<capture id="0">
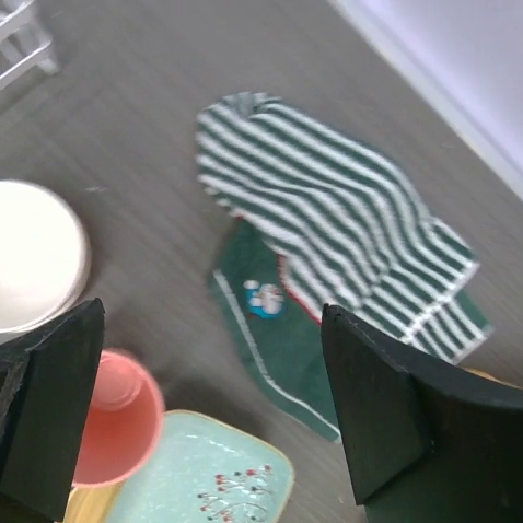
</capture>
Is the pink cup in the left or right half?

left

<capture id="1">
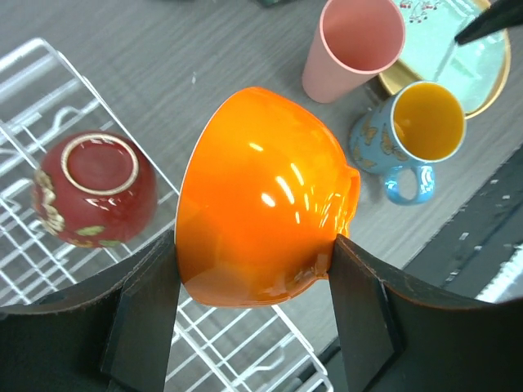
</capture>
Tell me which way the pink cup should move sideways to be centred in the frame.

left

